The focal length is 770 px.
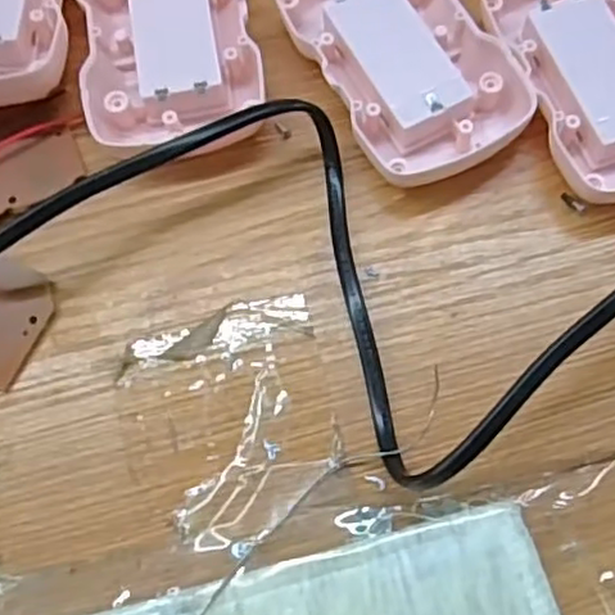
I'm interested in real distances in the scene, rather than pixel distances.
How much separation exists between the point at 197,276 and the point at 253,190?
3.3 centimetres

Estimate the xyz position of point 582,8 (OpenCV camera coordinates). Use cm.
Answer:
(8.8, -9.6, 23.7)

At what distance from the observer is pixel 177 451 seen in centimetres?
22.0

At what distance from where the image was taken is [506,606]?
0.636 ft

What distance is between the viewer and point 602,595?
0.645 feet

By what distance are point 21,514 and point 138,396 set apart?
42 millimetres

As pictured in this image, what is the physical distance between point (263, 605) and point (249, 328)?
75 mm

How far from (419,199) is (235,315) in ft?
0.218

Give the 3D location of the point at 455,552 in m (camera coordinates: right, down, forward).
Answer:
(0.038, 0.063, 0.199)

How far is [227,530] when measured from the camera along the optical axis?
20.8 centimetres

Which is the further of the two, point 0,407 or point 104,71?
point 104,71

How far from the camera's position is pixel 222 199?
0.244 meters

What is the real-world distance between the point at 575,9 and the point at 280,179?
10.9 centimetres

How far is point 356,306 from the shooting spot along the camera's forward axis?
223mm

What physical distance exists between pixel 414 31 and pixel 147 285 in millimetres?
114

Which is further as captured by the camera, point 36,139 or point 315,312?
point 36,139

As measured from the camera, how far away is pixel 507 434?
0.212 metres

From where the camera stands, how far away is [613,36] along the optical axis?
0.764 ft

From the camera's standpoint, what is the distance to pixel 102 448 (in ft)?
0.729

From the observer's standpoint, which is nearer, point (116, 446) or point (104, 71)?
point (116, 446)

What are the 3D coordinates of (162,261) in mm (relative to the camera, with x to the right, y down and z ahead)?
(-43, -14, 238)
